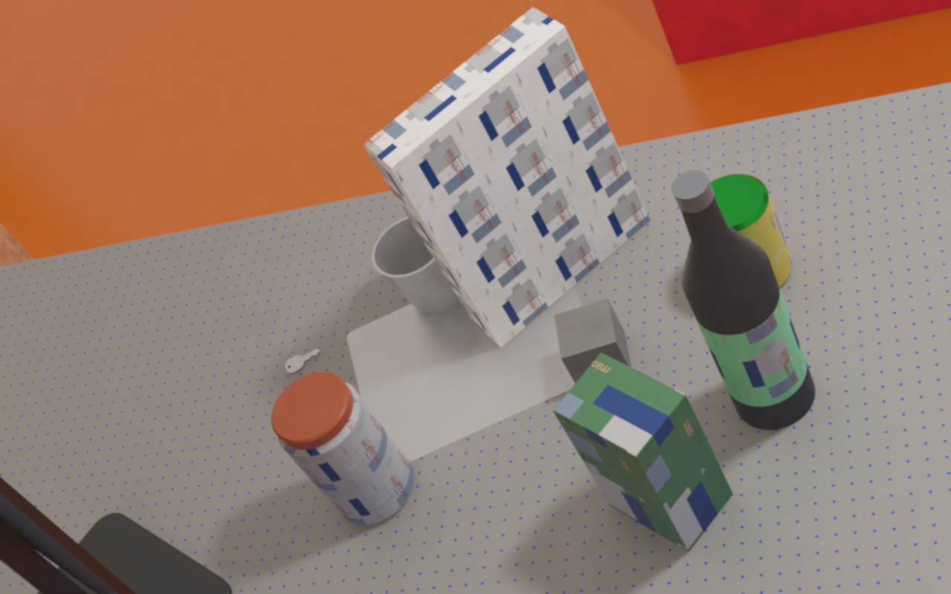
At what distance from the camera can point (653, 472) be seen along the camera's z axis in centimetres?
122.4

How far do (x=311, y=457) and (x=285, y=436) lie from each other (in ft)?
0.10

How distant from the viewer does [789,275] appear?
1460mm

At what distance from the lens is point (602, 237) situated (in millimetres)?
1543

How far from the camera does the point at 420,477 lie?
58.14 inches

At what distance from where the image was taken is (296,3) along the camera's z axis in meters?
3.69

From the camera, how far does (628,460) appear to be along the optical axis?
4.002 ft

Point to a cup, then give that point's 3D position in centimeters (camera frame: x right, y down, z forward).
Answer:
(409, 257), at (-7.2, -4.3, 161.8)

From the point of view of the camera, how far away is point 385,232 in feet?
5.22

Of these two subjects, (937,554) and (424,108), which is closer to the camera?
(937,554)

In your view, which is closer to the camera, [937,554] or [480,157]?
[937,554]

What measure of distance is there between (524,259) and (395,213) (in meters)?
0.28

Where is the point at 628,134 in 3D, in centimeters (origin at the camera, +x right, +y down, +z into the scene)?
(30.5, -32.6, 296.5)

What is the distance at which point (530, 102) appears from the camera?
1394 mm

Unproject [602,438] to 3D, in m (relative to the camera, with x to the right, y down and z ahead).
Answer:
(0.104, 0.117, 1.222)

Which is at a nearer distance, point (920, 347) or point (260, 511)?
point (920, 347)

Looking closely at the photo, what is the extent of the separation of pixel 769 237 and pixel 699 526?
0.939 ft

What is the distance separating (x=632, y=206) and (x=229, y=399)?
0.49 metres
